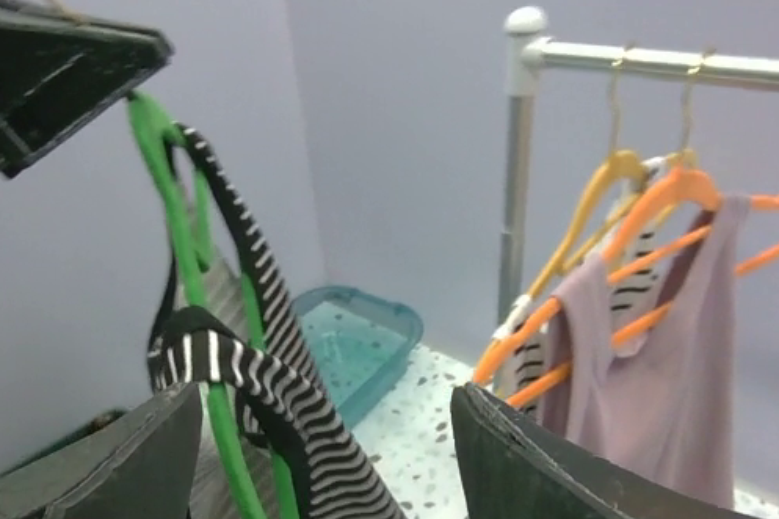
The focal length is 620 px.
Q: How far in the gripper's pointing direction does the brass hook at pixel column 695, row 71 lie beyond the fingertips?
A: About 29.1 cm
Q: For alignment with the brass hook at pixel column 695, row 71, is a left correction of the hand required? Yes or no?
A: No
